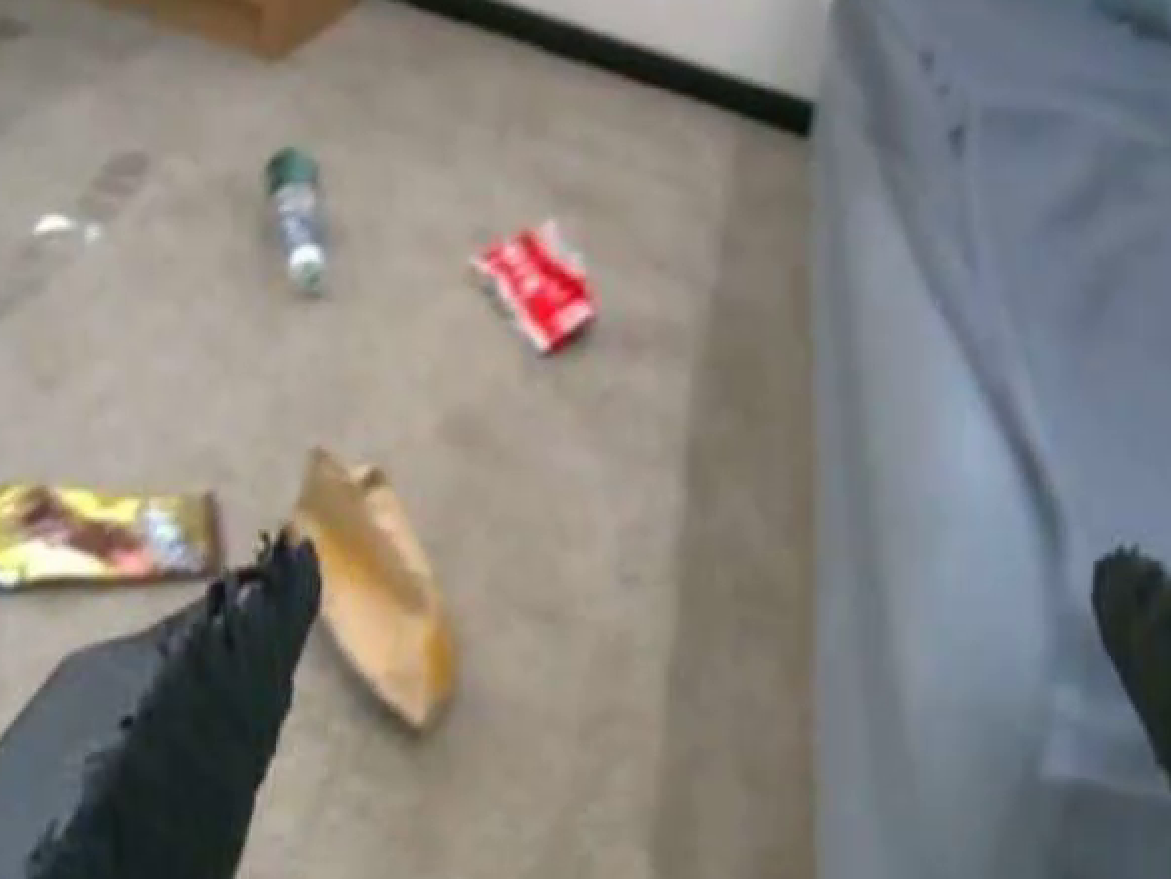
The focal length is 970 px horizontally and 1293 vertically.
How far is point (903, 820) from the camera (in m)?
0.444
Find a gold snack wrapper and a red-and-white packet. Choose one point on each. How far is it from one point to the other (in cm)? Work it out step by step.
Gold snack wrapper: pixel (28, 533), depth: about 65.6 cm
Red-and-white packet: pixel (531, 271), depth: about 106.0 cm
Difference in the image plane: about 37.9 cm
Depth difference = 106.0 - 65.6 = 40.4 cm
Total distance = sqrt(difference in the image plane^2 + depth difference^2) = sqrt(37.9^2 + 40.4^2) = 55.4 cm
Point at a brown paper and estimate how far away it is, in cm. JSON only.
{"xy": [386, 619], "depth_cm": 65.0}
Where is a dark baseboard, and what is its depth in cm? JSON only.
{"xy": [545, 32], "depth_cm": 169.5}
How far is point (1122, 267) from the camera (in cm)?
53.5
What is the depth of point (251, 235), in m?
1.037
